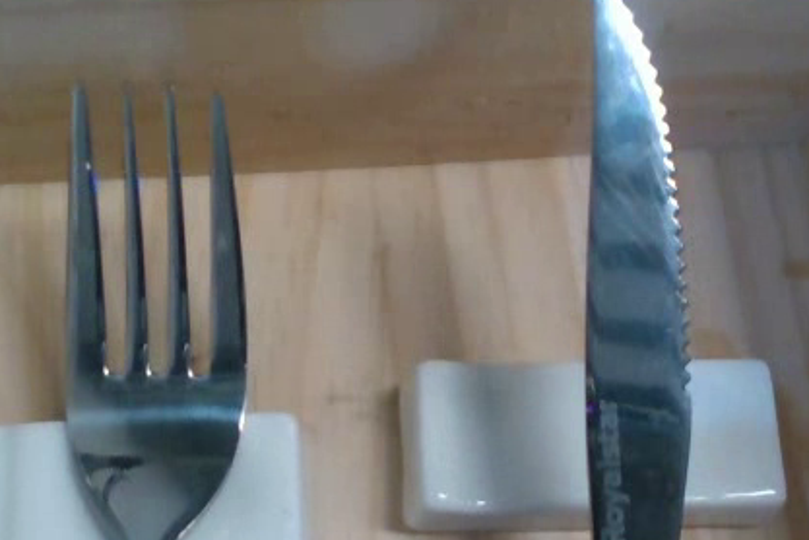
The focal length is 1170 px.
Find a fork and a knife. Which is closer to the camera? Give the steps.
Fork: pixel (148, 401), depth: about 21.8 cm
Knife: pixel (639, 360), depth: about 16.8 cm
Comparison: 16.8 < 21.8
Answer: knife
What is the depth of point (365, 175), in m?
0.262
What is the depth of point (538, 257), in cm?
26.0
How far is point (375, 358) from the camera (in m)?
0.249
